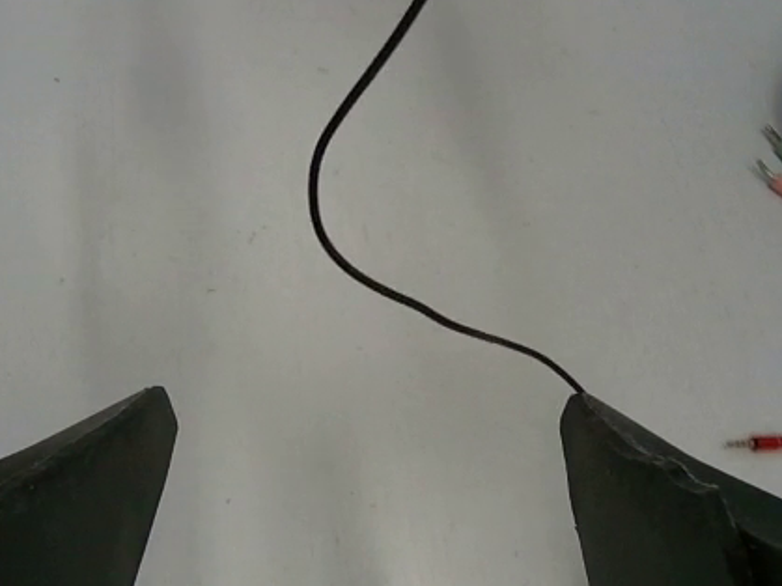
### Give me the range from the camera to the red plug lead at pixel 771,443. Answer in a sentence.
I'd estimate 33.1 cm.

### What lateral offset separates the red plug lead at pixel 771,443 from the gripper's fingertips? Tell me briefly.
17.7 cm to the right.

